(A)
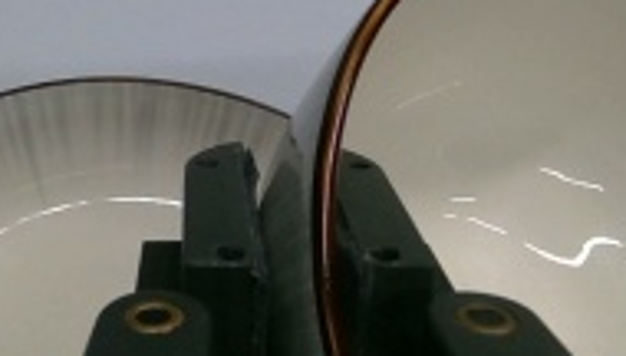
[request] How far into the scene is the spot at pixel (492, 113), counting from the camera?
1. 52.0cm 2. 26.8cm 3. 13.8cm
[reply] 3
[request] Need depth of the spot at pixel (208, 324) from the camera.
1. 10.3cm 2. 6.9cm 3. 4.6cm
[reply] 2
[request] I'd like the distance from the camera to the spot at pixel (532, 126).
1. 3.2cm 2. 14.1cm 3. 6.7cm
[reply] 2
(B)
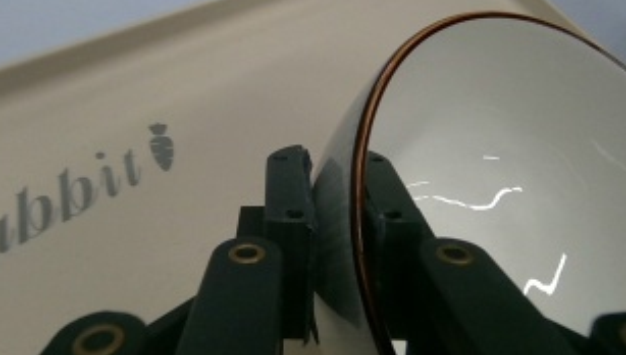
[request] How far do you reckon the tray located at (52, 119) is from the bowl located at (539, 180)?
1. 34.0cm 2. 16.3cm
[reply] 2
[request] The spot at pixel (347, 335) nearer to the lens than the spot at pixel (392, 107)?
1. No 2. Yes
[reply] 2
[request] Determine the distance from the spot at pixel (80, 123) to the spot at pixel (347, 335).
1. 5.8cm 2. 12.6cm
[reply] 2
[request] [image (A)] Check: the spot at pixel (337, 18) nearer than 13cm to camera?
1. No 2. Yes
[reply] 1
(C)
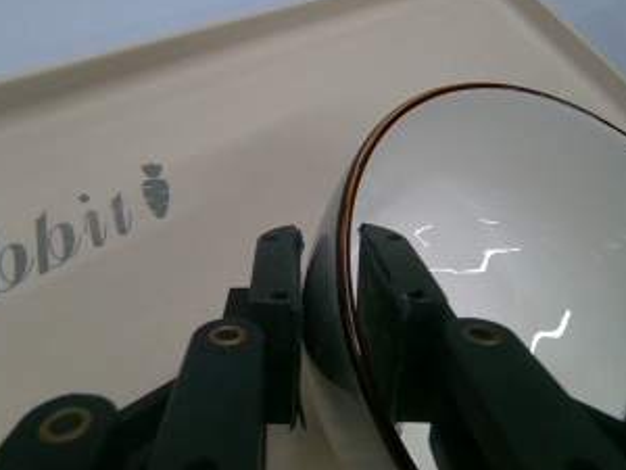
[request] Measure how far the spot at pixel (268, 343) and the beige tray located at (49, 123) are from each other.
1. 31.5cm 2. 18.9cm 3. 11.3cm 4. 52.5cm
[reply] 3
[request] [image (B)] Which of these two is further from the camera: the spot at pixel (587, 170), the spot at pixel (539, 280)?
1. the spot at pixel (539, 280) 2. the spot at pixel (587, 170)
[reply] 1
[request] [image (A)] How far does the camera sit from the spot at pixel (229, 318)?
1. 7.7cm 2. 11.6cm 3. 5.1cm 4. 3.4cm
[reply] 1
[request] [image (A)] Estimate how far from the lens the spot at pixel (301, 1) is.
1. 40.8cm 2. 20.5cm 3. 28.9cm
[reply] 3
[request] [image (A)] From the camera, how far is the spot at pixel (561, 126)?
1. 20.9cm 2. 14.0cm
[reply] 2
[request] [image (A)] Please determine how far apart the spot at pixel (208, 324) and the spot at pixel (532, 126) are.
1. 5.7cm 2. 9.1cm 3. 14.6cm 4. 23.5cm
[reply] 2
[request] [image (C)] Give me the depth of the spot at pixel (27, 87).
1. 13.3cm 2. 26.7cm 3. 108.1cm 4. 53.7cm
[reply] 1
